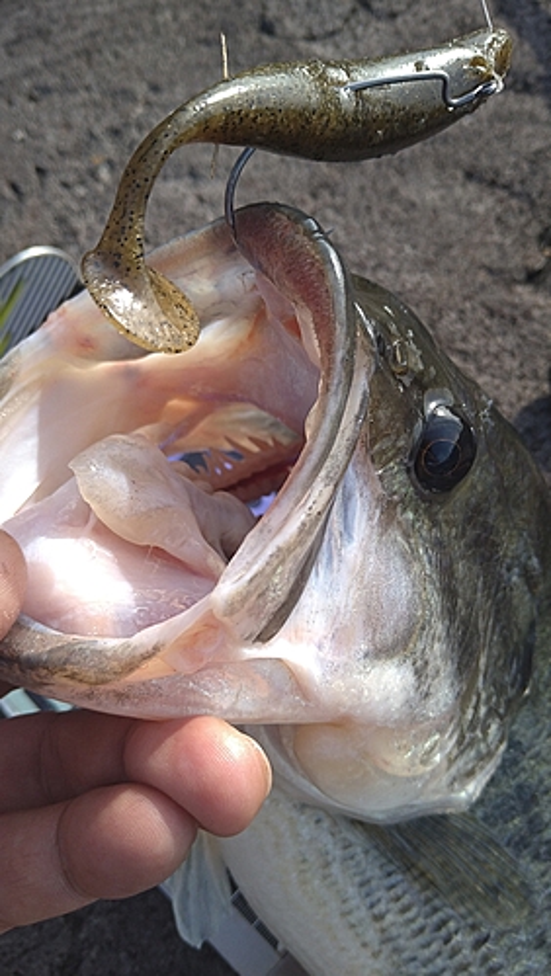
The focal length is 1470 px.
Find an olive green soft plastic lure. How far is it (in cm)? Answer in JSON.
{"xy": [282, 129], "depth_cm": 26.4}
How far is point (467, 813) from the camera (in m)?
0.348
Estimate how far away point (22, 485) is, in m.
0.310
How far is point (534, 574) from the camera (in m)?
0.357
